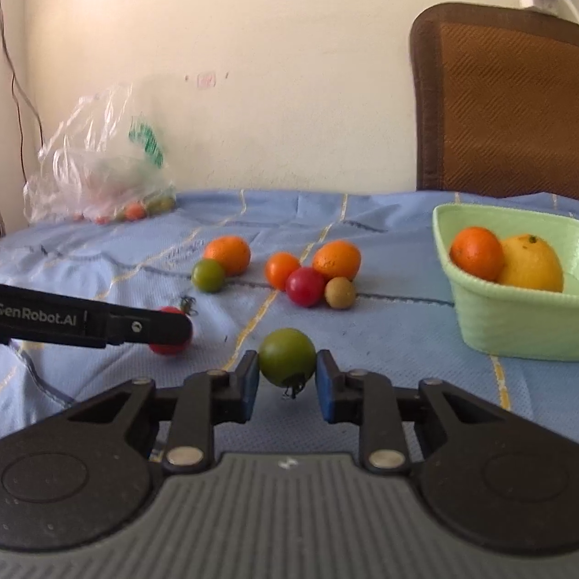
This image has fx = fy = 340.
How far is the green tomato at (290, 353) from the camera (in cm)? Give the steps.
True size: about 2.5 cm
Endpoints: (270, 382), (304, 334)
Size in the image = sqrt((304 - 270)^2 + (382 - 334)^2) = 59 px
Depth = focal length * true size / size in the image = 340 * 2.5 / 59 = 14.4 cm
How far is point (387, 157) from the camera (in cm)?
43.7
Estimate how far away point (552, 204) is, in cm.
34.0
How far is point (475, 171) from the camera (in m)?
0.380
